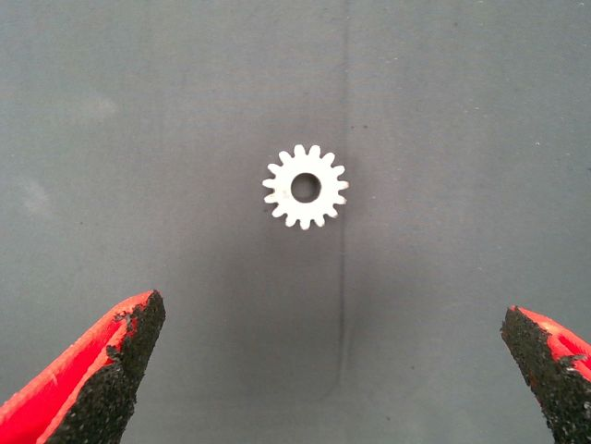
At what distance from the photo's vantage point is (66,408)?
6.2 cm

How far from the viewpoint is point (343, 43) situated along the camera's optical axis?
18.7 cm

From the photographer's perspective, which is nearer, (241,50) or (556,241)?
(241,50)

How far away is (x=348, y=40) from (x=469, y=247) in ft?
0.448

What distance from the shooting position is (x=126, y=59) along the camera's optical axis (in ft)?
0.594

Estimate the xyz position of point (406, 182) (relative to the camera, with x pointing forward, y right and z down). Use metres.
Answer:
(0.204, 0.060, -0.024)

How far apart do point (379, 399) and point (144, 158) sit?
20.2 cm

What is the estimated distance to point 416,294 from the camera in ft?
0.715

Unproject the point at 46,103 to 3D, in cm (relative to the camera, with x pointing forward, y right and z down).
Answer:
(18.2, -13.1, -6.3)

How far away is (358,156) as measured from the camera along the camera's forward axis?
0.653 ft

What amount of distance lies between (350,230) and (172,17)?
145 millimetres

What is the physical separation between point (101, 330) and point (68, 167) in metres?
0.147

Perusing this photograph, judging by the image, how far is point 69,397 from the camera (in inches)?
2.54

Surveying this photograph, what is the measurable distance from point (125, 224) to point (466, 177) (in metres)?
0.194

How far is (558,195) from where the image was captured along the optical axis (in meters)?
0.212

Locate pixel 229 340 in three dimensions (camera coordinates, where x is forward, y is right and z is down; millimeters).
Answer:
(215, -43, 69)

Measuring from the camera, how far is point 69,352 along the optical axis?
7.3 cm

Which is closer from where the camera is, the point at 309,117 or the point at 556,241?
the point at 309,117

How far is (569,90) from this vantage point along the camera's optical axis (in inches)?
7.90

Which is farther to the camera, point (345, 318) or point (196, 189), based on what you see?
point (345, 318)

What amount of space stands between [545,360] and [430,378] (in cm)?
16.6
